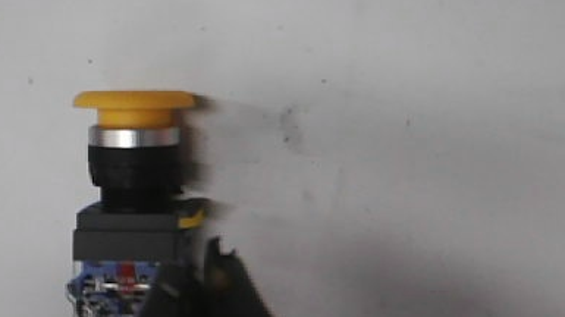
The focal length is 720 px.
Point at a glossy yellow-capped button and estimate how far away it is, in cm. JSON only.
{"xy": [122, 109], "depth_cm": 22.0}
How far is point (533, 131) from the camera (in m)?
0.232
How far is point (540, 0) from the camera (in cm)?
23.3
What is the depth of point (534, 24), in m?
0.233
